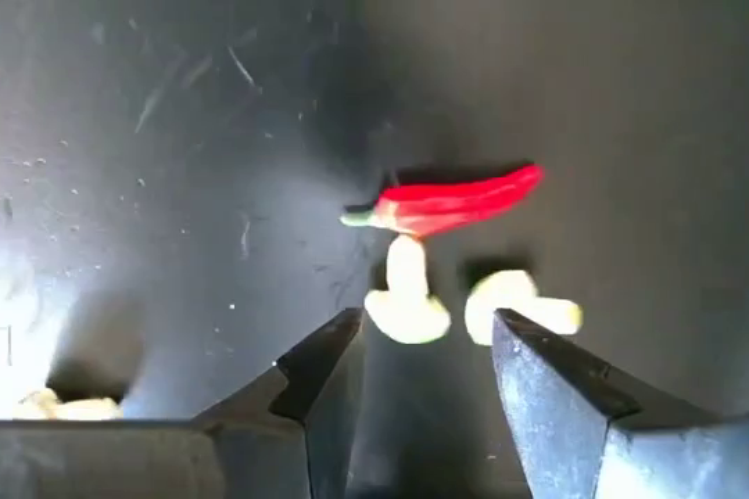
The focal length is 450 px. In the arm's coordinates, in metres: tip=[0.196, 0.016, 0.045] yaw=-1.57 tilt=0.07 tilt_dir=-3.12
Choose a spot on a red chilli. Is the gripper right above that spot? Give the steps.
Red chilli: at (452, 205)
Spot straight below the gripper: (425, 270)
Error right in the image ≈ 0.008 m
Error up in the image ≈ 0.021 m
Image right, in the arm's axes = (cos(yaw), sin(yaw)) = (cos(-1.57), sin(-1.57)) = (0.001, -1.000)
Image up, in the arm's axes = (-sin(yaw), cos(yaw)) = (1.000, 0.001)
Move = error right × image right + error up × image up = 0.008 × (0.001, -1.000) + 0.021 × (1.000, 0.001) = (0.021, -0.008) m
Target = tip + move = (0.196, 0.016) + (0.021, -0.008) = (0.217, 0.008) m
Distance to move = √(0.021² + (-0.008)²) = 0.022 m
Lined up (within 0.02 m)? 0.022 ≥ 0.02, so no
